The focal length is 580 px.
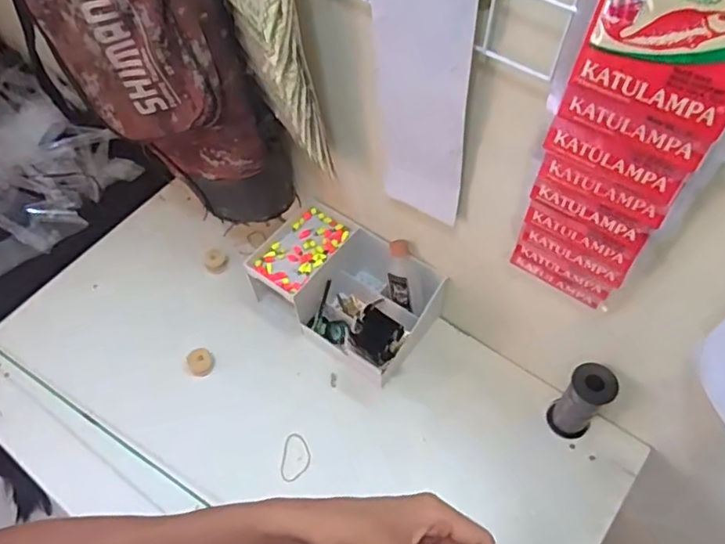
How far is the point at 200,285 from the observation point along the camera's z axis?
86.5cm

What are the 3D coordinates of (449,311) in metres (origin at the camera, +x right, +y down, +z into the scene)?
(0.117, 0.054, 0.791)

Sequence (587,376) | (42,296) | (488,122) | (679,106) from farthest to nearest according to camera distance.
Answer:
(42,296)
(587,376)
(488,122)
(679,106)

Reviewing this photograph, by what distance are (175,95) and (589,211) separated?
0.427m

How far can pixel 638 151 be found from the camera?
1.337 feet

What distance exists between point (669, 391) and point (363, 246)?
426 millimetres

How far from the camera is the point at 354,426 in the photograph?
2.434ft

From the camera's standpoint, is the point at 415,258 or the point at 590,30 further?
the point at 415,258

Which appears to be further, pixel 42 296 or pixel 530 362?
pixel 42 296

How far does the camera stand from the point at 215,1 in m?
0.580

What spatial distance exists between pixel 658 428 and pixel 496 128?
0.421 m

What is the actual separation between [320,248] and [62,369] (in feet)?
1.410

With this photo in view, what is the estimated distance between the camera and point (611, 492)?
2.229 ft

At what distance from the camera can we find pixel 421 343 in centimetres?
79.3

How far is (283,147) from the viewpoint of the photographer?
741 mm

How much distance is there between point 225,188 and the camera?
75.5 centimetres

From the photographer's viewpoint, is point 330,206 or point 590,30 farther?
point 330,206

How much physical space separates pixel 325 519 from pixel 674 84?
34.5 centimetres

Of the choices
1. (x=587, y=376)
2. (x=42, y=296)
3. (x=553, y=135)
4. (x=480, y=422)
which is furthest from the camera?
(x=42, y=296)

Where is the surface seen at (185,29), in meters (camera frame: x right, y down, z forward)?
(-0.169, -0.231, 0.557)

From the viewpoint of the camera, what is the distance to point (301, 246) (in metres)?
0.789

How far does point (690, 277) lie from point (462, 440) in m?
0.342

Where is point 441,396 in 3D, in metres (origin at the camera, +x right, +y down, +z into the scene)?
(0.104, 0.165, 0.766)
